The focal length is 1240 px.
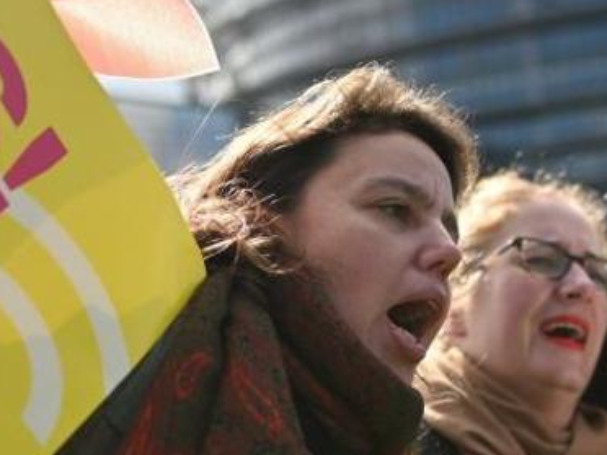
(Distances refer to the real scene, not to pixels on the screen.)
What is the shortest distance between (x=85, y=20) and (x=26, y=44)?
0.35 m

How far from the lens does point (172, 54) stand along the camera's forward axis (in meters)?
1.71

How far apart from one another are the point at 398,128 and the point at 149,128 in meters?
33.3

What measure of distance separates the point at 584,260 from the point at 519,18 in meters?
57.4

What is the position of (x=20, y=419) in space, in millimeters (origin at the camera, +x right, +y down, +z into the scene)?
(-274, 188, 1262)

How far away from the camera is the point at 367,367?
169 centimetres

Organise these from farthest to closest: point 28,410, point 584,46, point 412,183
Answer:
point 584,46
point 412,183
point 28,410

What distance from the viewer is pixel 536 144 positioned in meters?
57.8

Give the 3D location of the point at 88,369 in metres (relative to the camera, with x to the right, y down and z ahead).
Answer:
(-0.22, 0.15, 1.33)

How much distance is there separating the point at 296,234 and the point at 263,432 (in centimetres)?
45

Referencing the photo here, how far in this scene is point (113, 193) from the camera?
1.40m

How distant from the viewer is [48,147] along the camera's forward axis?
4.40 ft

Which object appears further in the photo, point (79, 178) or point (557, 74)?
point (557, 74)

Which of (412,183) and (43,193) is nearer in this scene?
(43,193)

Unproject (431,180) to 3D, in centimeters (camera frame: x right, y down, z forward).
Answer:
(20, -7, 193)

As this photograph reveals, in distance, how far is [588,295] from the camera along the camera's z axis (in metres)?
2.53

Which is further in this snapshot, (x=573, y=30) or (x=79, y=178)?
(x=573, y=30)

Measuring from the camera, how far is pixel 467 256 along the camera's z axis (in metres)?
2.65

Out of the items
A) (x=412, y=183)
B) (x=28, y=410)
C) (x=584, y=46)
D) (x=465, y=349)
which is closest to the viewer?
(x=28, y=410)

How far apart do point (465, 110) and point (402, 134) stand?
1.61ft

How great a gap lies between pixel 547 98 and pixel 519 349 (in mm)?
56933

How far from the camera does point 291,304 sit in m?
1.71

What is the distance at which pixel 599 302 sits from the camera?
8.35 ft
